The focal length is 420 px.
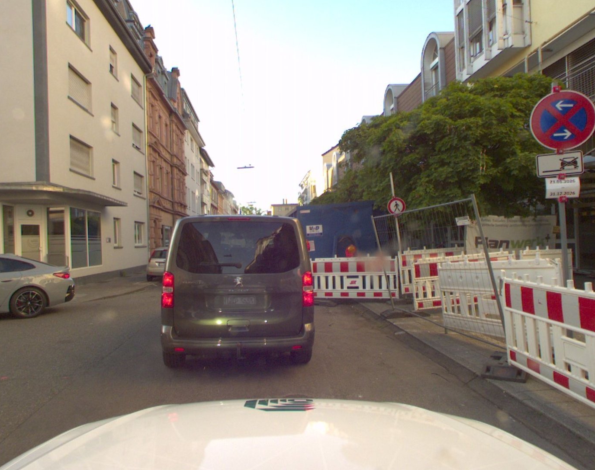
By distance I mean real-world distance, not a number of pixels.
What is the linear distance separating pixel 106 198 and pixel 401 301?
41.5 ft

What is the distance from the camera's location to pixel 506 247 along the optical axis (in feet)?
34.1

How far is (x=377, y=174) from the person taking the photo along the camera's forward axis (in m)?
10.7

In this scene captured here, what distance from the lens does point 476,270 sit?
19.6 ft

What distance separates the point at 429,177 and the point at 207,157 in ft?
153

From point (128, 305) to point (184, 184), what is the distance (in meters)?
27.9

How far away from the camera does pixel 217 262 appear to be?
4.82 m

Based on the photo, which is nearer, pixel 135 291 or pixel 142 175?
pixel 135 291

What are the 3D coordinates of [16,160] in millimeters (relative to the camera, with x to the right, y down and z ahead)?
(-9245, -2414, 13246)

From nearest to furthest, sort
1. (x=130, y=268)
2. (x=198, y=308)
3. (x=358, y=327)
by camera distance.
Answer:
(x=198, y=308)
(x=358, y=327)
(x=130, y=268)

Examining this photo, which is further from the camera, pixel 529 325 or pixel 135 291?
pixel 135 291

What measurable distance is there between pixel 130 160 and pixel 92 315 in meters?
15.5

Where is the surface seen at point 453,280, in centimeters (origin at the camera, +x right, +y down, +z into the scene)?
(230, 67, 641)

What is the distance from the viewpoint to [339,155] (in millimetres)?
12354

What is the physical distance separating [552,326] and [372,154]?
25.7ft

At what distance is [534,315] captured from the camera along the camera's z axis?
412 centimetres

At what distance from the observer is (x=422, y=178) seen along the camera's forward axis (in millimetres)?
9512

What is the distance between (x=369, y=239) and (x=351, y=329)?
16.3ft

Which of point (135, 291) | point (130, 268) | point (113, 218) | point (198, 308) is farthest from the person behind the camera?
point (130, 268)

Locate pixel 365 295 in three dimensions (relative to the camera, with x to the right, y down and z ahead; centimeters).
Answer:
(160, 143, 1017)

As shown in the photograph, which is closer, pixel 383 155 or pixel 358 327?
pixel 358 327

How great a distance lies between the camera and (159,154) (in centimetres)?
2845

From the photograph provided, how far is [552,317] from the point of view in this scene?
152 inches
